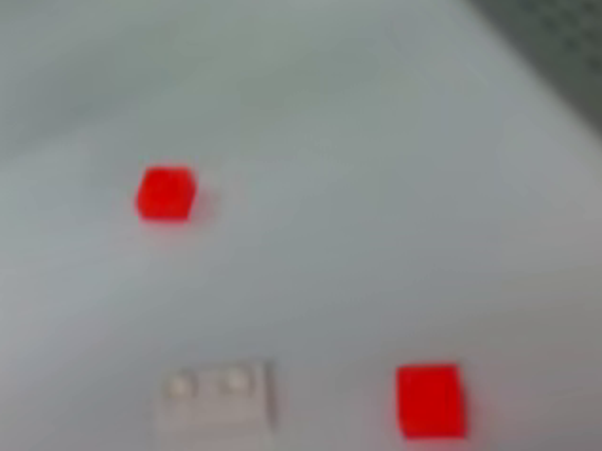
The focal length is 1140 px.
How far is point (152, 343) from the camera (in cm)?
34.0
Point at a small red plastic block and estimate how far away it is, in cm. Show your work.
Pixel: (430, 395)
Endpoints: (432, 364), (432, 438)
Size in the image = 438 - 364 = 74 px
Actual size: about 1.9 cm
Distance from the camera = focal length * actual size / size in the image = 1140 * 1.9 / 74 = 29.3 cm
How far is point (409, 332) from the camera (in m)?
0.32
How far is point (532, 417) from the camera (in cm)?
28.9
